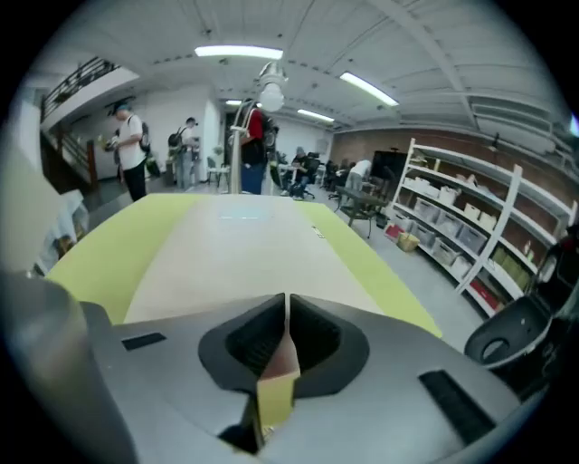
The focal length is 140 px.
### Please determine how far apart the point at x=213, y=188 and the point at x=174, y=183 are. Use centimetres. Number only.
128.8

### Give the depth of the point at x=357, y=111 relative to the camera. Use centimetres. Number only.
304.0

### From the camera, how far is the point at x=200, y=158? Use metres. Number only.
3.097

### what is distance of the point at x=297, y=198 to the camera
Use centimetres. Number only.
303.0

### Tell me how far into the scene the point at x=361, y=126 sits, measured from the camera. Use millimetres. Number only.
3730

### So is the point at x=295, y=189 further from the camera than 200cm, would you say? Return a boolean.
True

